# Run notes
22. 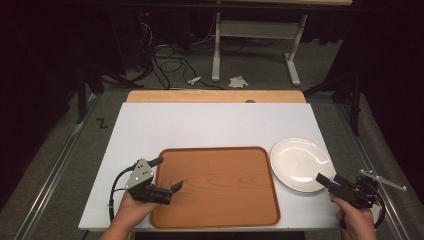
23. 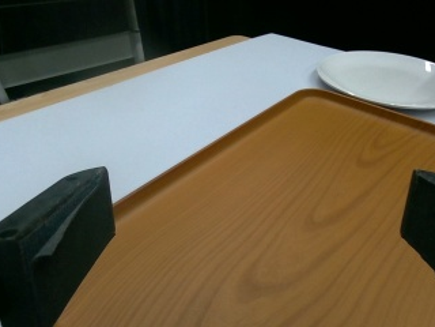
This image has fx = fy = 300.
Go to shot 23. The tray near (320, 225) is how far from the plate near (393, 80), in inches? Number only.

12.8

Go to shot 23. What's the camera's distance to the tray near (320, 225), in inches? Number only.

8.9

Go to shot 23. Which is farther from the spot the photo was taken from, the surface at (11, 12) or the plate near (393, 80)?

surface at (11, 12)

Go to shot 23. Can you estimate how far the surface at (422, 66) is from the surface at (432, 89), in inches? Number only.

2.8

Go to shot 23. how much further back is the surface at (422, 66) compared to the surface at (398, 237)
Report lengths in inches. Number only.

9.2

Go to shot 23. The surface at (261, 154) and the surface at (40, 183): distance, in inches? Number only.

8.3

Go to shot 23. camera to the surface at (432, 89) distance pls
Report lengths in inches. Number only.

15.7

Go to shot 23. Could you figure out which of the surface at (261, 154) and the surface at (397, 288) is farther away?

surface at (261, 154)

